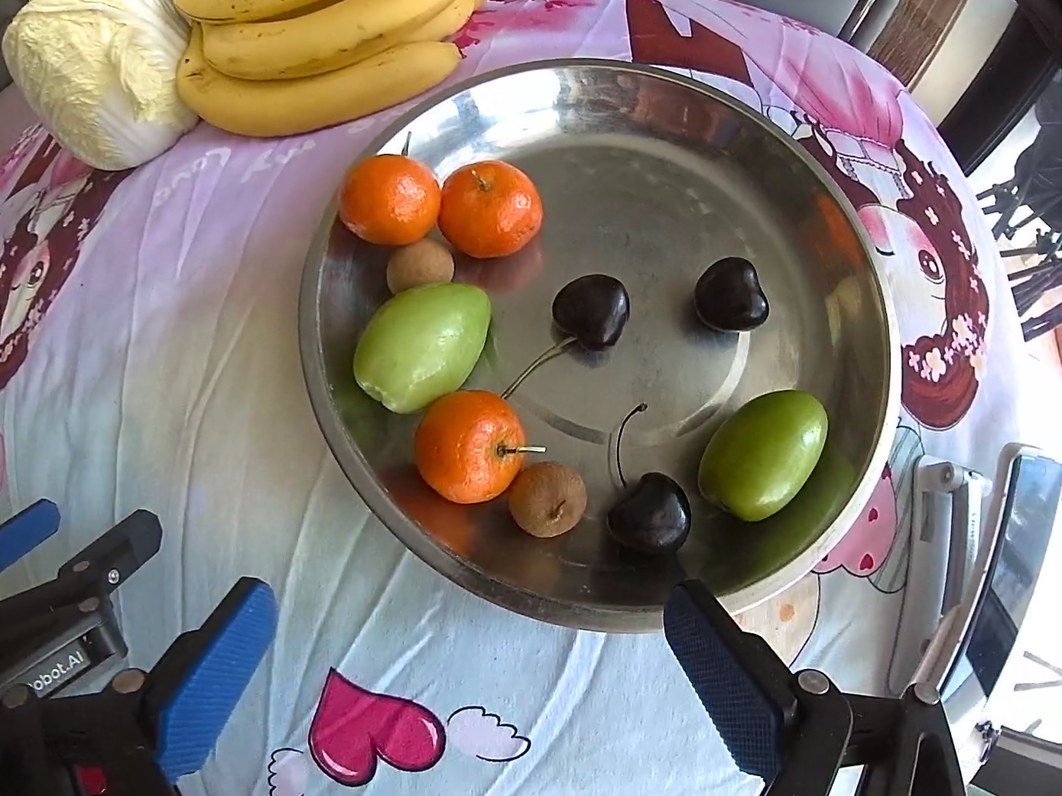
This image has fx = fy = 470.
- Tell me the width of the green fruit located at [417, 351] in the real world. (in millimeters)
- 38 mm
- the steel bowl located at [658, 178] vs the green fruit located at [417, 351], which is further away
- the steel bowl
